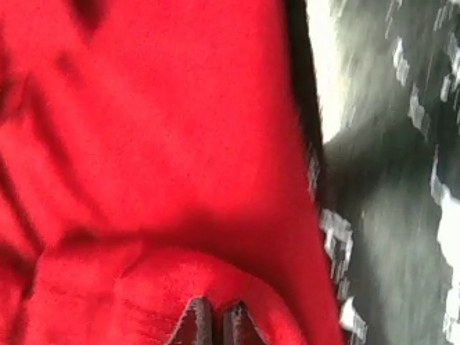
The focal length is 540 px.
1. The red cloth near (78, 51) sits on which side of the fingers, left or right?
Left, I think.
2. what depth is the red cloth near (78, 51) at
(in centimeters) Round it.
That's 16cm.
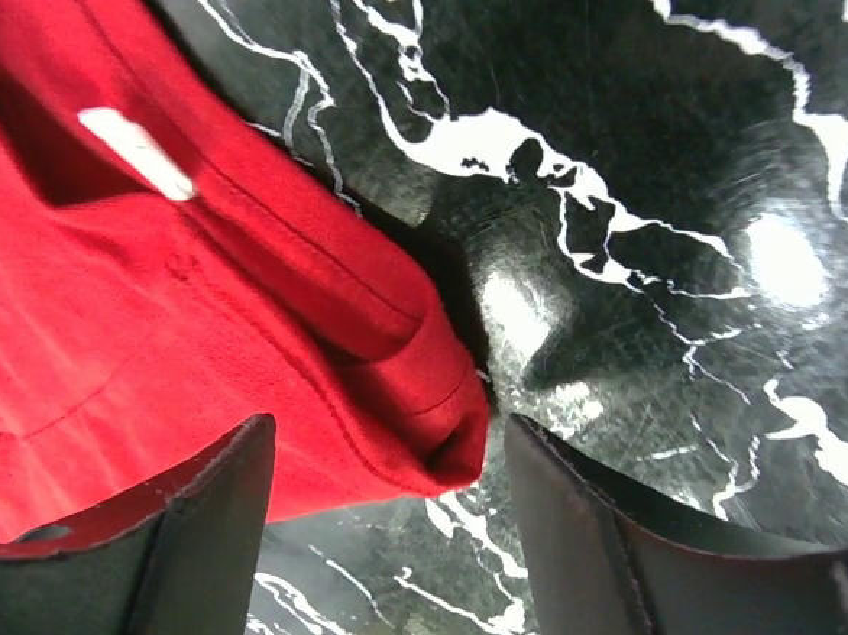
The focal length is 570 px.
3. The red cloth near (115, 321) sits on which side of the fingers, left or right?
Left, I think.
4. what depth is the red cloth near (115, 321) at
(in centimeters) Round it.
That's 20cm.
